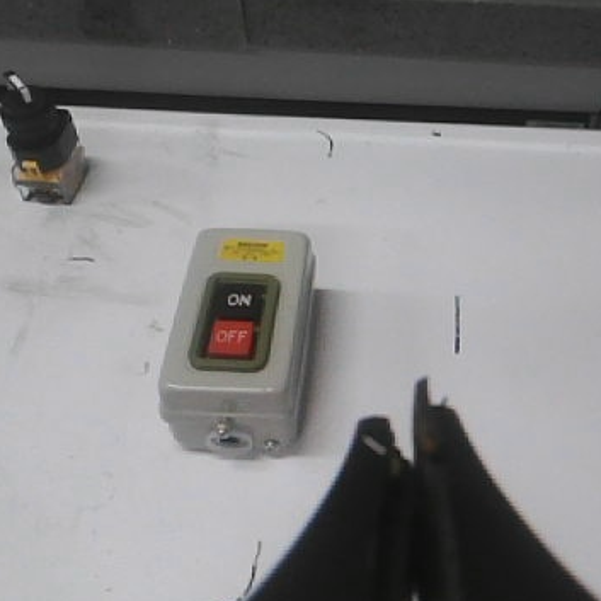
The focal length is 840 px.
Lining my fingers up with the grey switch box at pixel <232, 378> takes a sideways move of 72 mm to the left.
To be level with the grey switch box at pixel <232, 378>, the gripper must still advance 208 mm.
